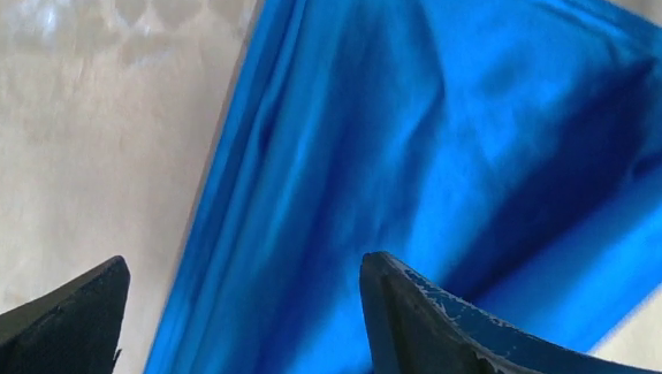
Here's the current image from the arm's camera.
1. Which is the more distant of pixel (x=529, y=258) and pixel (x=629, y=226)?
pixel (x=529, y=258)
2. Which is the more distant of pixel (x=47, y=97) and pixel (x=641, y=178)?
pixel (x=641, y=178)
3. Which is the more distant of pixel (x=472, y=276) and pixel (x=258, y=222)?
pixel (x=472, y=276)
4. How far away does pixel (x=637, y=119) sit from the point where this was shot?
8.9 inches
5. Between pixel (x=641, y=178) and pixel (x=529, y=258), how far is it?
2.1 inches
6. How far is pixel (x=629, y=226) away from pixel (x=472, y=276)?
2.4 inches
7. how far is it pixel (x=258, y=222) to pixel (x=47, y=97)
3.5 inches
